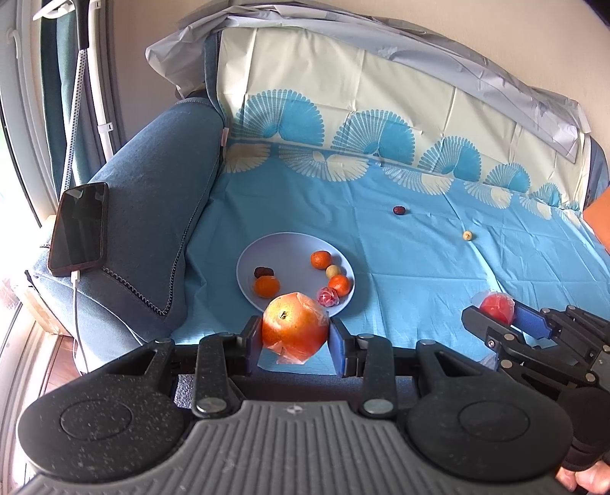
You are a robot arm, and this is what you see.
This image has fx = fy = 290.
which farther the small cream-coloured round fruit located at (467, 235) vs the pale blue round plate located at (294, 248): the small cream-coloured round fruit
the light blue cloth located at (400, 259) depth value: 55.5 centimeters
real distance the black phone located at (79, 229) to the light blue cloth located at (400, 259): 55.8 centimeters
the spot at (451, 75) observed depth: 64.7 centimeters
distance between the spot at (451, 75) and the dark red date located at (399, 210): 49.5 centimeters
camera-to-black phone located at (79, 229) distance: 27.1 centimeters
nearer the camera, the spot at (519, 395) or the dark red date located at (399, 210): the spot at (519, 395)
